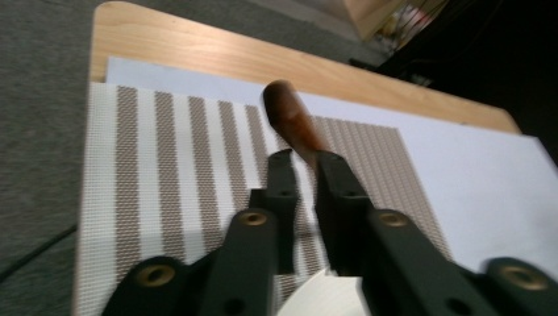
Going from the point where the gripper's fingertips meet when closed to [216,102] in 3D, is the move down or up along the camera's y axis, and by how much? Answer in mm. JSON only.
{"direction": "up", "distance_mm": 51}

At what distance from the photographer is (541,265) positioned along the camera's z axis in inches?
14.39

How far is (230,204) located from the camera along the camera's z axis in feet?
0.618

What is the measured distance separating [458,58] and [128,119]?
1686 mm

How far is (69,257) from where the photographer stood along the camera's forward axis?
0.715m

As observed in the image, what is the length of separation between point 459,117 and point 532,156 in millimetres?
178

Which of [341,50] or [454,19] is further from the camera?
[341,50]

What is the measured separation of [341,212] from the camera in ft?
0.255

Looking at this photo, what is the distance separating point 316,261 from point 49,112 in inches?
37.68

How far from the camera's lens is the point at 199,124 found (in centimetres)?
20.5

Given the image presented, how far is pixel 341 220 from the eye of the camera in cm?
7.8

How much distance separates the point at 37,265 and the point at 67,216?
125 mm

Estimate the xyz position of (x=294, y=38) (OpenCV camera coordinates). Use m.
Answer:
(0.083, -0.660, 1.577)

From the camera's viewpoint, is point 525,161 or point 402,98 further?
point 525,161

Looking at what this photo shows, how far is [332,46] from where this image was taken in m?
1.744

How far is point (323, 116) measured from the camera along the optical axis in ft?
0.908

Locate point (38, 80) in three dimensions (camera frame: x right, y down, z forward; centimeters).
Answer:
(-71.7, -23.0, 84.5)

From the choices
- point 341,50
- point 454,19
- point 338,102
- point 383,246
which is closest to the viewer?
point 383,246

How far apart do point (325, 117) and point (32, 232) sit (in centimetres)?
80.9

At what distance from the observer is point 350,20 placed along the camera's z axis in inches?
80.55

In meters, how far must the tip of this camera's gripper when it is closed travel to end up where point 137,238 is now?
0.101

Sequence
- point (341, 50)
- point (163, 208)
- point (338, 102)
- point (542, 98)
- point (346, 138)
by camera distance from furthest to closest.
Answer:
point (341, 50), point (542, 98), point (338, 102), point (346, 138), point (163, 208)

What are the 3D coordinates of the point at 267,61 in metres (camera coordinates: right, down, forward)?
(-0.012, -0.104, 0.307)

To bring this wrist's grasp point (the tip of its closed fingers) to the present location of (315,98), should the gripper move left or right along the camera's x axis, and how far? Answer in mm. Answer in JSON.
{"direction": "right", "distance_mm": 26}

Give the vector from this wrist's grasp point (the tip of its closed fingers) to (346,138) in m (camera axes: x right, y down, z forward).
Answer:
(0.057, -0.026, 0.166)

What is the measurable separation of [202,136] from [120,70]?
7.1 centimetres

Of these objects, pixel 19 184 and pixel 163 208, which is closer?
pixel 163 208
